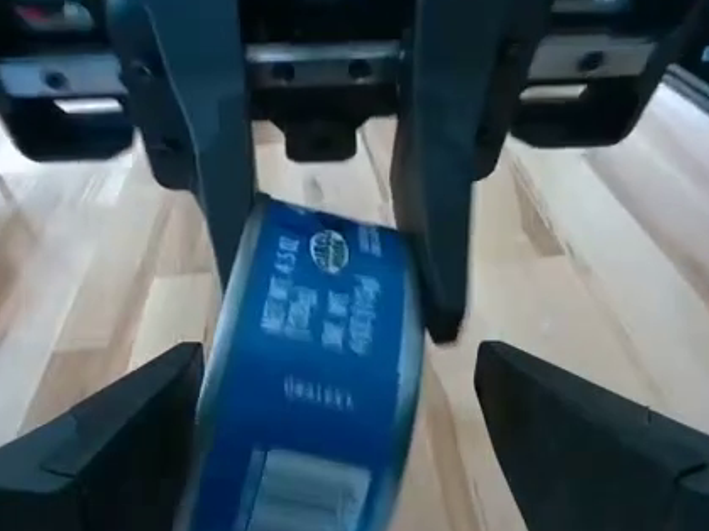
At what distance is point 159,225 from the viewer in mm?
342

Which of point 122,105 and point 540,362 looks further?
point 122,105

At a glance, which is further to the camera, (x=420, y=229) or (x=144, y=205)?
(x=144, y=205)

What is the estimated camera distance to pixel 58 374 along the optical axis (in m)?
0.25

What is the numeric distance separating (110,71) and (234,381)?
0.334 feet

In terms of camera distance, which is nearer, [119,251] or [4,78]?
[4,78]

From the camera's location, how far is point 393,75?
0.15 metres

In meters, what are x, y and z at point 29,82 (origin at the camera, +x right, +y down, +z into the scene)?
(-0.086, -0.049, 0.137)

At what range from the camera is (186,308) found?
0.28 metres

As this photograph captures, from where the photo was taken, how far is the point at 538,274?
0.28 m

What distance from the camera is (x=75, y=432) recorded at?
6.4 cm

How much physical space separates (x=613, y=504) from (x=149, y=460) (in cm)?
6.1

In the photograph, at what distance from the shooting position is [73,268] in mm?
316

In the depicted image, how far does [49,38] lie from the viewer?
0.14 m

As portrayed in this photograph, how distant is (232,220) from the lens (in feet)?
0.33

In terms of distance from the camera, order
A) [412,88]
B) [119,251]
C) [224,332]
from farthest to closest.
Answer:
[119,251] > [412,88] > [224,332]

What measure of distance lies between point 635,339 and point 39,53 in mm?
245

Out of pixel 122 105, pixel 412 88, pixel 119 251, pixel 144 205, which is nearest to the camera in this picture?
pixel 412 88

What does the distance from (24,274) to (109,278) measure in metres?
0.06

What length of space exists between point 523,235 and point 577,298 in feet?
0.17

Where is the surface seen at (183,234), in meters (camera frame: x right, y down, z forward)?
(-0.107, -0.019, 0.333)

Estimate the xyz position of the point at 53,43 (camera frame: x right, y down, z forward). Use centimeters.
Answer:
(-7.8, -5.8, 13.5)

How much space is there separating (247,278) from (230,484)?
3.2 centimetres
